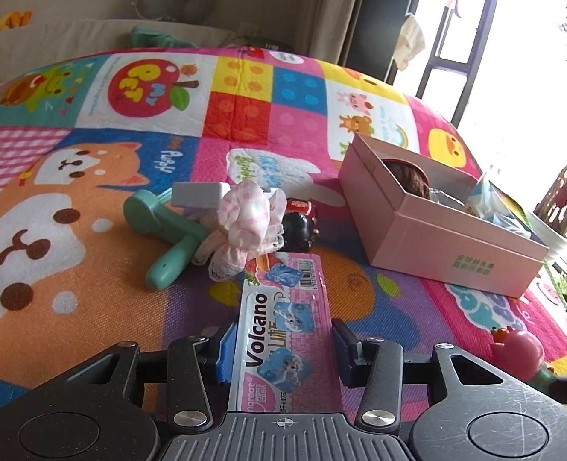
the point at <357, 218> distance from lens: 31cm
camera proximity the bright quilted play mat at <69, 265> vs the point at <92, 30>: the bright quilted play mat at <69, 265>
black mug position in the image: not in the image
Euclidean distance the point at <357, 42> to the mint green handled toy at <177, 259>: 108cm
